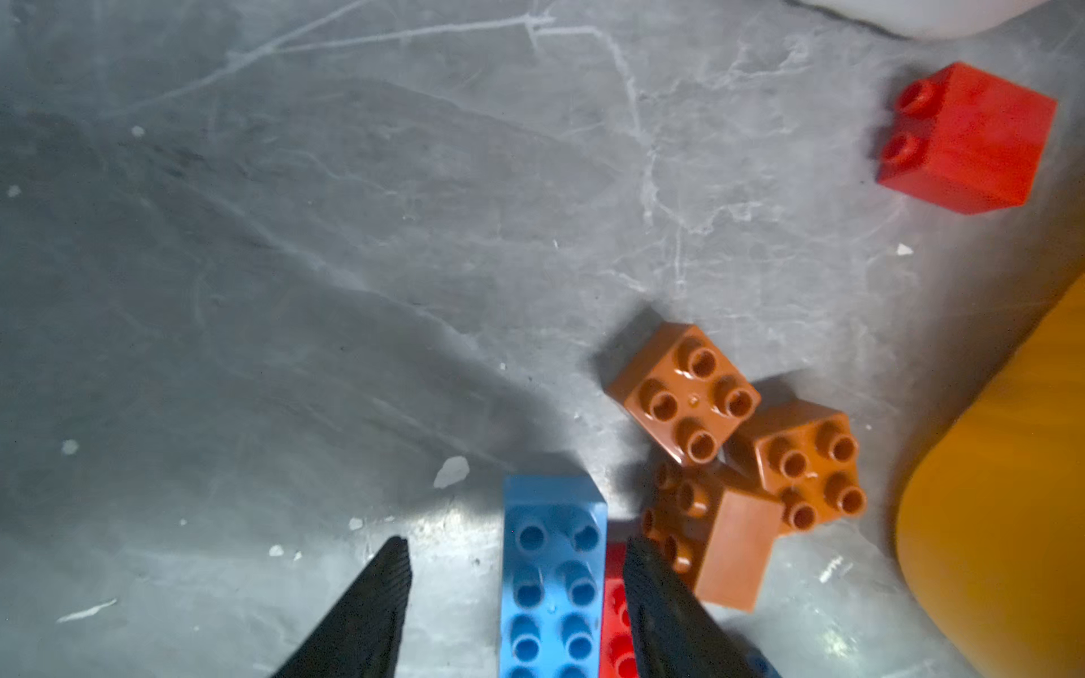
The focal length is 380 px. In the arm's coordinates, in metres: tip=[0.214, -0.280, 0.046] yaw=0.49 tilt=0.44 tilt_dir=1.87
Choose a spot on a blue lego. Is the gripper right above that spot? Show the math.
Blue lego: at (555, 507)
Where the gripper would land: (515, 527)
Offset right in the image ~ 0.012 m
Offset up in the image ~ 0.005 m
Image right, in the arm's axes = (cos(yaw), sin(yaw)) = (cos(0.49), sin(0.49)) = (0.882, 0.471)
Image up, in the arm's axes = (-sin(yaw), cos(yaw)) = (-0.471, 0.882)
Move = offset right * image right + offset up * image up = 0.012 * (0.882, 0.471) + 0.005 * (-0.471, 0.882) = (0.008, 0.010) m
Target = tip + move = (0.214, -0.280) + (0.008, 0.010) = (0.222, -0.270) m
Length of the move = sqrt(0.008**2 + 0.010**2) = 0.013 m
Lined up (within 0.02 m)? 0.013 < 0.02, so yes
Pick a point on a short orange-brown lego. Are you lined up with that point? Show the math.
Short orange-brown lego: at (680, 387)
Where the gripper would land: (515, 527)
Offset right in the image ~ 0.049 m
Offset up in the image ~ 0.037 m
Image right, in the arm's axes = (cos(yaw), sin(yaw)) = (cos(0.49), sin(0.49)) = (0.882, 0.471)
Image up, in the arm's axes = (-sin(yaw), cos(yaw)) = (-0.471, 0.882)
Move = offset right * image right + offset up * image up = 0.049 * (0.882, 0.471) + 0.037 * (-0.471, 0.882) = (0.026, 0.056) m
Target = tip + move = (0.214, -0.280) + (0.026, 0.056) = (0.240, -0.224) m
Length of the move = sqrt(0.026**2 + 0.056**2) = 0.062 m
Lined up (within 0.02 m)? 0.062 >= 0.02, so no
